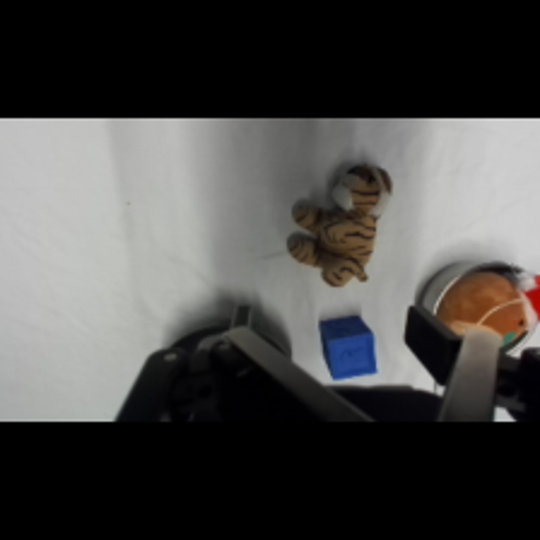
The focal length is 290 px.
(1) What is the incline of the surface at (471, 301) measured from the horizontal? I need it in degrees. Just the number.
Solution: 45
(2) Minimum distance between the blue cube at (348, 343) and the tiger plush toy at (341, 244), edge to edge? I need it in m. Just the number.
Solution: 0.05
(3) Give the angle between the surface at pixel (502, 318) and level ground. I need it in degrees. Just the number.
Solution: 10
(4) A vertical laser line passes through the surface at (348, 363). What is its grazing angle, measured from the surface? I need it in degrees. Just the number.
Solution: 88
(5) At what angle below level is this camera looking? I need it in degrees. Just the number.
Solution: 75
